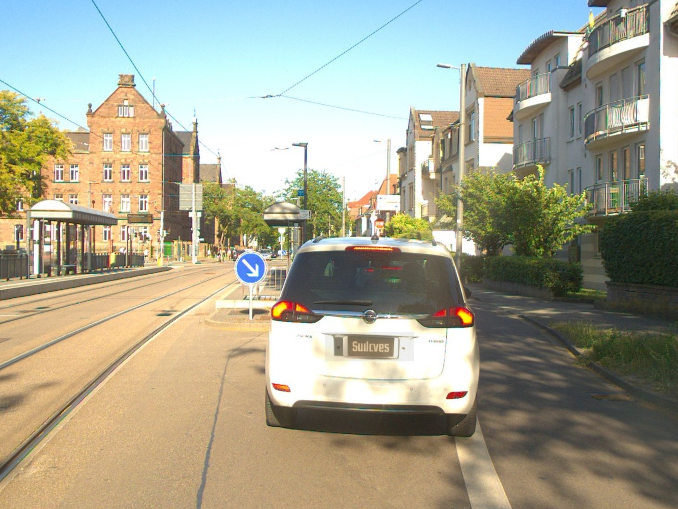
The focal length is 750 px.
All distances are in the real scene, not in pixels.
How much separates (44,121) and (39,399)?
52.6m

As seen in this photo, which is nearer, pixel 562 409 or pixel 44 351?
pixel 562 409

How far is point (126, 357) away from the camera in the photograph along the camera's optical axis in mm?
10965

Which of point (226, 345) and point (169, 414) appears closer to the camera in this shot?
point (169, 414)

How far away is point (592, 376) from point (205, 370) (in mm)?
5051

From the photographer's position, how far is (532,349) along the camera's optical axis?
484 inches

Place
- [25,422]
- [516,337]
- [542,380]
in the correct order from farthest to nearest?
[516,337], [542,380], [25,422]

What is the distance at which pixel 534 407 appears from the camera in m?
7.72

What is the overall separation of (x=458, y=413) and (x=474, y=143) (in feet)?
152

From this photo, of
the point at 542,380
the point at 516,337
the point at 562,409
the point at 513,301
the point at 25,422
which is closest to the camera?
the point at 25,422

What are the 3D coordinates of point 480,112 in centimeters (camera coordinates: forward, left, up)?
(4974, -940, 897)

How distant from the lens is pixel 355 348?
19.5 feet

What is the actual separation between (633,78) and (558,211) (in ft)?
17.1

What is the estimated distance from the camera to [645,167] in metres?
25.8

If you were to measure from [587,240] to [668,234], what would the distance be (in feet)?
50.6

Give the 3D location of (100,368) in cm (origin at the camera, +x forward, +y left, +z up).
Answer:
(965, 307, -140)

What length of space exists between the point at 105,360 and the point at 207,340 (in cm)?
240

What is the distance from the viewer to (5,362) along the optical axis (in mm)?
10309

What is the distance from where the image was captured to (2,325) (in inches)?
594

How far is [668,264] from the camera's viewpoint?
16284 mm

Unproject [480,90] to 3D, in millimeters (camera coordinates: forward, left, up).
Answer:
(49768, -9414, 10383)

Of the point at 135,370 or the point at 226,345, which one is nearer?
the point at 135,370

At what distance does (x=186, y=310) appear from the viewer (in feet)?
62.1
